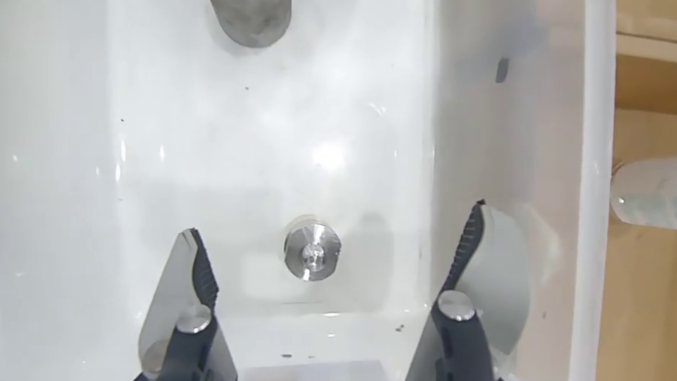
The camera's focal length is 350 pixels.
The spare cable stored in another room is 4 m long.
Verify: width of the small silver round stud located at (311, 251) > 0.06 m? Reply YES or NO.
NO
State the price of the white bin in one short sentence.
I can't tell the price of the bin from the photo.
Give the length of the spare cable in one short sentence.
The spare cable is 4 m long.
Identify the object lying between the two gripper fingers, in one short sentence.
It is a small, round, silver metal part.
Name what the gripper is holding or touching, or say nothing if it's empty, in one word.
Nothing
